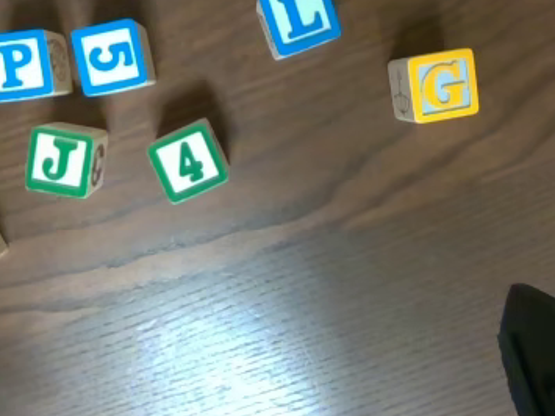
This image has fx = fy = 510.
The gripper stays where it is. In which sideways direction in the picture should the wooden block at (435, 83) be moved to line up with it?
left
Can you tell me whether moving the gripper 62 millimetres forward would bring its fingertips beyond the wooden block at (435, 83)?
No.
